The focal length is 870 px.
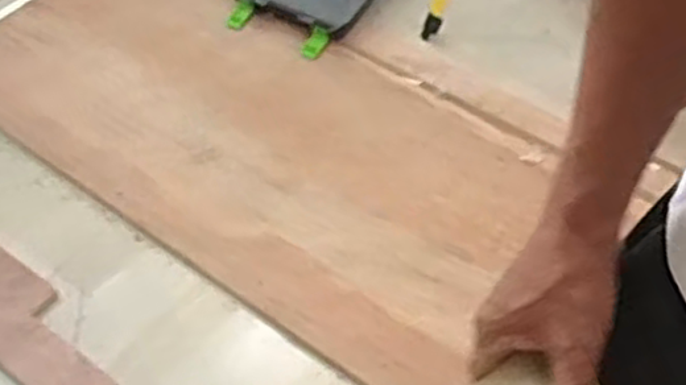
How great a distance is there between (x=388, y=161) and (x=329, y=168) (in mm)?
106

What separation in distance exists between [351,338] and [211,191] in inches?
14.92

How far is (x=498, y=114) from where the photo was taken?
168.1cm

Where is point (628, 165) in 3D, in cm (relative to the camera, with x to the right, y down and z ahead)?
(15.2, -1.4, 48.6)

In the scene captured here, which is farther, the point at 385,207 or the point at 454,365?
the point at 385,207

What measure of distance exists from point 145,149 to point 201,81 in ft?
0.661

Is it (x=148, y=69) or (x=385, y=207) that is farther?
(x=148, y=69)

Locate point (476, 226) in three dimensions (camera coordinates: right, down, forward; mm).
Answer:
(222, 57, 1484)

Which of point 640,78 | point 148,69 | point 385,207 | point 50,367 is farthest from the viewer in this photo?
point 148,69

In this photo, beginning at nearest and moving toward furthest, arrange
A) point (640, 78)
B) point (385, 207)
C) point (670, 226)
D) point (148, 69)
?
point (640, 78) < point (670, 226) < point (385, 207) < point (148, 69)

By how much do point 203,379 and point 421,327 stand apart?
13.46 inches

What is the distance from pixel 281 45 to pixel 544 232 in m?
1.315

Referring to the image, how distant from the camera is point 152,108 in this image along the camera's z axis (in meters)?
1.642

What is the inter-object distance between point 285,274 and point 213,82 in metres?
0.473

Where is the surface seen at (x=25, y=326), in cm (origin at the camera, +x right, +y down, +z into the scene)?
(-49.1, 20.7, 130.0)

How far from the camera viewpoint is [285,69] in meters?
1.733

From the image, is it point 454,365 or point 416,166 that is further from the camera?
point 416,166

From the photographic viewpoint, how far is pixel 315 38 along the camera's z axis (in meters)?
1.789

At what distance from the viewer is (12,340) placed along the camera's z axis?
50.60 inches

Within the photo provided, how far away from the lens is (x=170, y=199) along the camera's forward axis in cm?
150.6

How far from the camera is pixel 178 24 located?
5.854ft

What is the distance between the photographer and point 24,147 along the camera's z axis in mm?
1554

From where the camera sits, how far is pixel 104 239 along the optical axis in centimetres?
144.7
